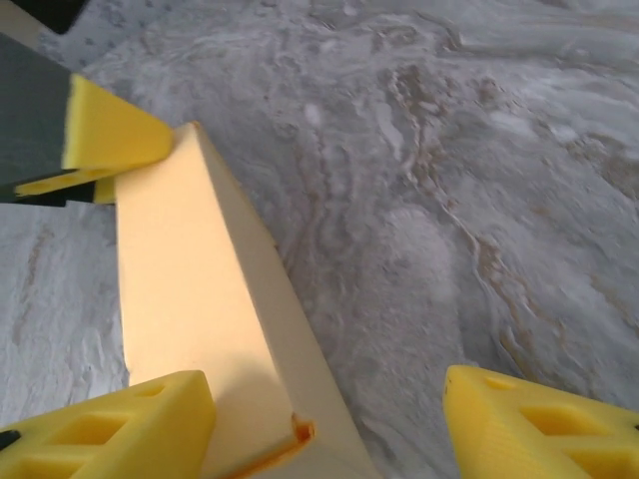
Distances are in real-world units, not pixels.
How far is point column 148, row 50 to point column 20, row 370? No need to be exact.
18 inches

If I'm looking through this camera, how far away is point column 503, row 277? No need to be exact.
8 inches

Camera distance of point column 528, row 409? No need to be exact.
3 inches

